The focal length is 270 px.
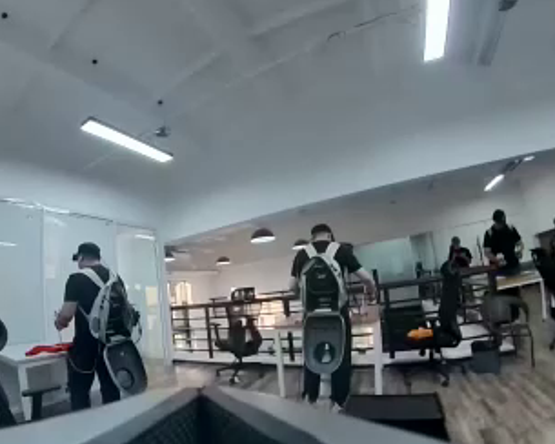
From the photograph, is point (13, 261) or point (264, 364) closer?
point (13, 261)

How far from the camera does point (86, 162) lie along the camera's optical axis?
3.35 metres

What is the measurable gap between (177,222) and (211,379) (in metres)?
2.64

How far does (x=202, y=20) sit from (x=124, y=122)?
183.5cm

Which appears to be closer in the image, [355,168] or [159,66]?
[159,66]

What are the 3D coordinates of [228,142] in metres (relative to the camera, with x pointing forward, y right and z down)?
(4.389, -0.757, -1.298)

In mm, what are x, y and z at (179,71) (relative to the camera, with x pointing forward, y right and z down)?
(2970, -1076, -1831)

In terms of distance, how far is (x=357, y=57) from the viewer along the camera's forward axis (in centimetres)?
331.6

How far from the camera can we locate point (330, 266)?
209.0cm

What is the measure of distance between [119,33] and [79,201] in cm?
221.1

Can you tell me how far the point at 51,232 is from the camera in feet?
8.60

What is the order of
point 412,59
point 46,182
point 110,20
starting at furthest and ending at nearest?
point 412,59
point 46,182
point 110,20

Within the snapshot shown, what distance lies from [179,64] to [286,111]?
1.74 m

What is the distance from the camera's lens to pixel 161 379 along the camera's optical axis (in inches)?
119.55

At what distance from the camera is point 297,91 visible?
3835 mm

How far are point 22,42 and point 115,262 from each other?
2.97m

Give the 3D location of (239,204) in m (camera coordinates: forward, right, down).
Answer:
(4.133, -0.563, -0.266)

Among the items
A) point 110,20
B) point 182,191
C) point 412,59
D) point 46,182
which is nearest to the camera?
point 110,20

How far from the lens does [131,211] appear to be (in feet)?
12.88

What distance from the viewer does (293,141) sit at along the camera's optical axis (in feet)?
13.10

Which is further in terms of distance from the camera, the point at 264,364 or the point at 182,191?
the point at 182,191

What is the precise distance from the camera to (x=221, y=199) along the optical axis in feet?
14.01

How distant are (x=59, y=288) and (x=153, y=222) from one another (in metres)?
2.00
